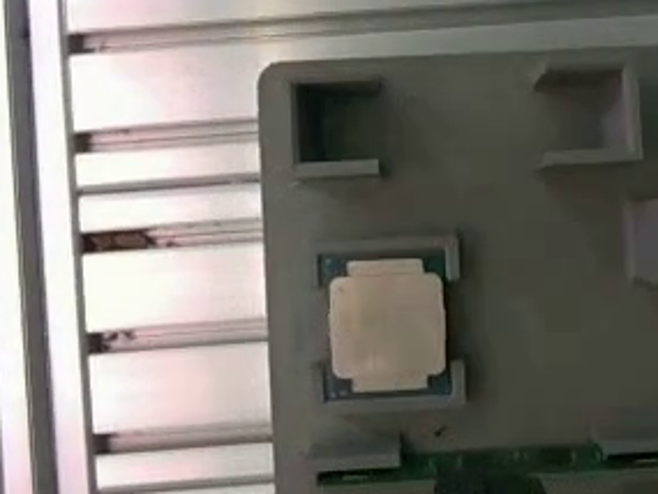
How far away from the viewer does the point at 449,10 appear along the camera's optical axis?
0.360 metres

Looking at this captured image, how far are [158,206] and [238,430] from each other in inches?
3.71

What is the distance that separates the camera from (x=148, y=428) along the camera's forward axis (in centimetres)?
37.8

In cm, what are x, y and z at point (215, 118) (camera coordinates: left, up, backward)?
(4.4, 5.2, -36.9)

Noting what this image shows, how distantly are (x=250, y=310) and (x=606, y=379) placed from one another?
0.468 ft

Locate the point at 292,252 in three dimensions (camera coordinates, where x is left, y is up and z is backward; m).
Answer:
(0.014, -0.002, -0.362)

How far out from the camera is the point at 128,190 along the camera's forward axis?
376 millimetres

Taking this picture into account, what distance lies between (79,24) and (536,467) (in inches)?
9.81

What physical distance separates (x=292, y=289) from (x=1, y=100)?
0.139 metres

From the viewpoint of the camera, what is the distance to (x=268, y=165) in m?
0.362

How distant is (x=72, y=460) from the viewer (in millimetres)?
380

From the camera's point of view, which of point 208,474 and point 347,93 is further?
point 208,474

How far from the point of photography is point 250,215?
14.58 inches

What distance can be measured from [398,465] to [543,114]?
0.475 feet

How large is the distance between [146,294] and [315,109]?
0.100 metres

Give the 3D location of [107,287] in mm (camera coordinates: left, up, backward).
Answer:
(87, -15, -377)

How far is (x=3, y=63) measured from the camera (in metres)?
0.374

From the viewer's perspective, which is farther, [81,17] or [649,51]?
[81,17]

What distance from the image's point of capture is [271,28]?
0.366 metres

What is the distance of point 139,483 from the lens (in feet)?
1.249

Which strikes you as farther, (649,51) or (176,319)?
(176,319)
